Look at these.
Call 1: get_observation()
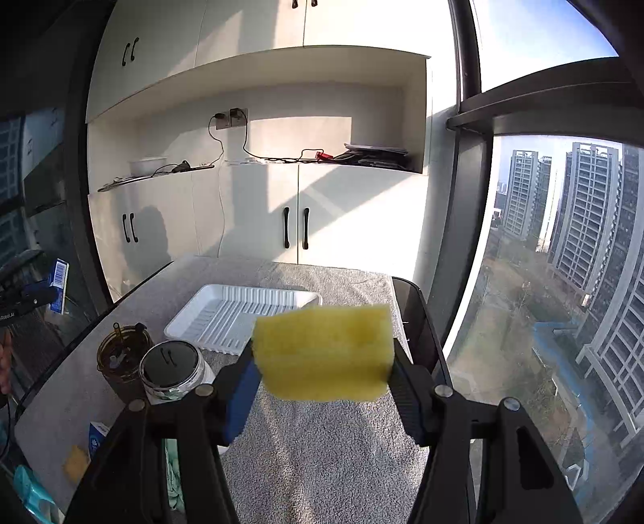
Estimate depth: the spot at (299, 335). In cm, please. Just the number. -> 10.2
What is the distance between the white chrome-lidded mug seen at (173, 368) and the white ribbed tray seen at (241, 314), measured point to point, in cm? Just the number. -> 28.6
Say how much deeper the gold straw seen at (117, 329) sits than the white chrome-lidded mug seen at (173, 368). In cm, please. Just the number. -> 4.3
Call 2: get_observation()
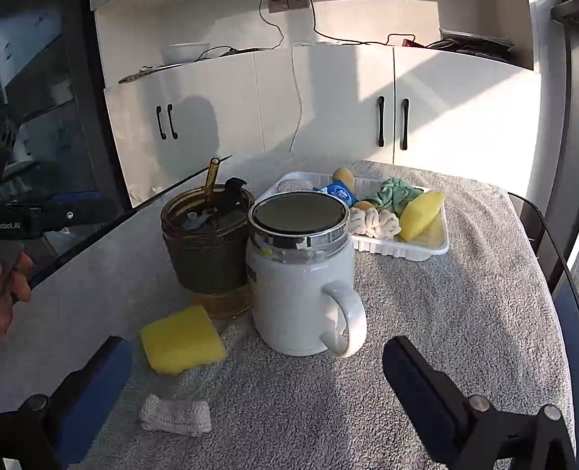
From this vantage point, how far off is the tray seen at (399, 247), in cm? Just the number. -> 34.6
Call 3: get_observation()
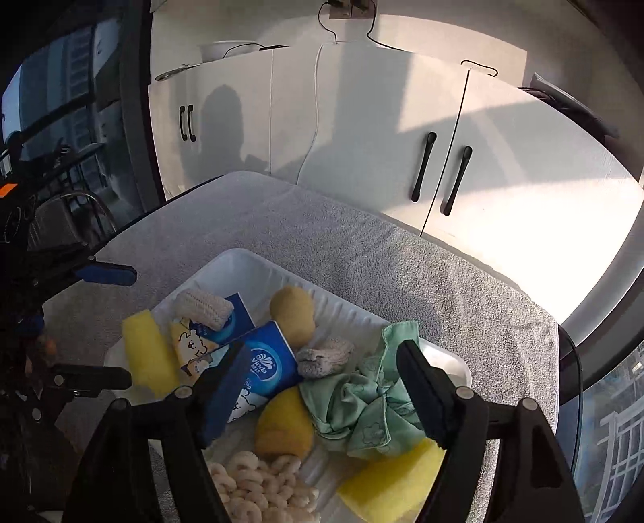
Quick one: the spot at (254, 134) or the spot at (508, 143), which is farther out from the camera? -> spot at (254, 134)
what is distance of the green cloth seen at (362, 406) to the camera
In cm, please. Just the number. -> 13.6
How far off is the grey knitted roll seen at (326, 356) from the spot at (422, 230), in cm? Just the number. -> 35.4
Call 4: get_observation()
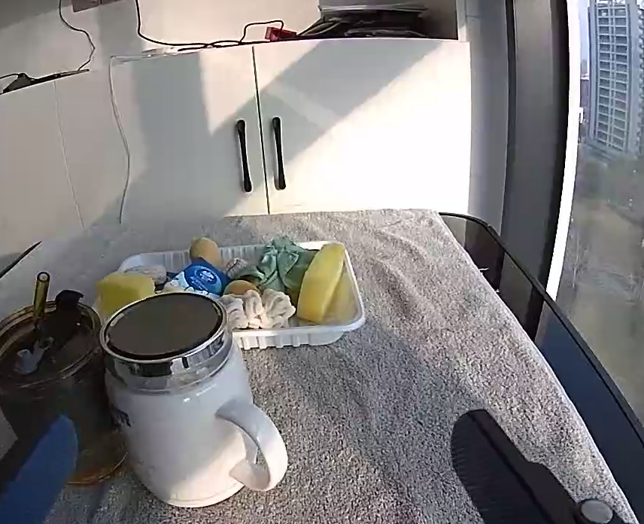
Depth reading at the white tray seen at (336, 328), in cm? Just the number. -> 39.7
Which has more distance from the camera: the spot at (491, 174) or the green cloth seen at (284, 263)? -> spot at (491, 174)
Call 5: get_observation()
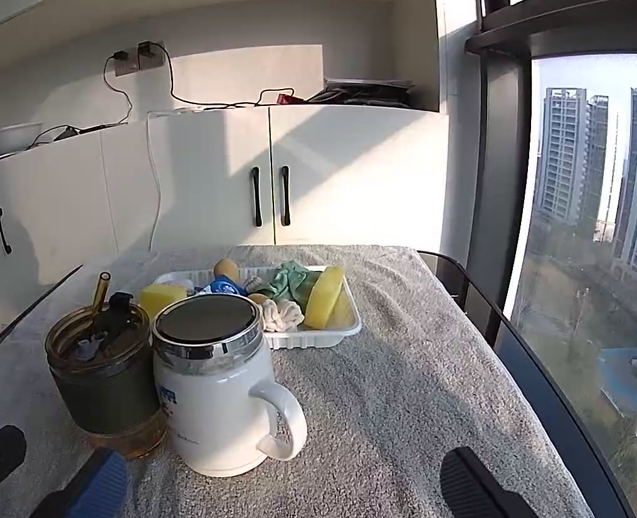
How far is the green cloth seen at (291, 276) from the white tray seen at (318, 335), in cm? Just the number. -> 11.0
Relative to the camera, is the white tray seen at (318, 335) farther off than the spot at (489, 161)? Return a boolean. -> false
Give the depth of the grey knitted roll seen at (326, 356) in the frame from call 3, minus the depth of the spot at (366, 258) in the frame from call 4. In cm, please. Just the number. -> -41.6
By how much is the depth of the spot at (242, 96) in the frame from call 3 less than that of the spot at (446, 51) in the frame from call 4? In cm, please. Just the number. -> 28.6
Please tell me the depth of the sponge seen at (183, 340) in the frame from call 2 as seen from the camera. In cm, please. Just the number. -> 23.5
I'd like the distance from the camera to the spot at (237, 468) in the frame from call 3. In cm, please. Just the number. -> 10.5
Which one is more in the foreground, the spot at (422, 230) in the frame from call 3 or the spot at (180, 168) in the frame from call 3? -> spot at (422, 230) in the frame from call 3
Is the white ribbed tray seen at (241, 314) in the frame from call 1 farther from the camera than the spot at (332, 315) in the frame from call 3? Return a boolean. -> true
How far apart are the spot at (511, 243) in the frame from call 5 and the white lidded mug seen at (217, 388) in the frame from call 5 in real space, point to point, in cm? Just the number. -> 77.9
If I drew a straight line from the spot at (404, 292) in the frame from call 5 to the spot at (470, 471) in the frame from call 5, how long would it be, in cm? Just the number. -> 49.8
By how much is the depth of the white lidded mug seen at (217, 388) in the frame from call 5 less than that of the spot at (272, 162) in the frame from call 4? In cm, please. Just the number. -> 58.8
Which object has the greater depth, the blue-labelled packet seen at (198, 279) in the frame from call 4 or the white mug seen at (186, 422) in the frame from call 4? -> blue-labelled packet
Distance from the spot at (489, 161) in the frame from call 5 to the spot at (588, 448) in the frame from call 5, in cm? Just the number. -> 62.2
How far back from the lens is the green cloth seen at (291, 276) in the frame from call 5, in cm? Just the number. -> 48.6
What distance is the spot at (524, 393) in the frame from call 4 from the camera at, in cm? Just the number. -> 35.1
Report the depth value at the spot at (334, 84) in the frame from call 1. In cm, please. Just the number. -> 84.9
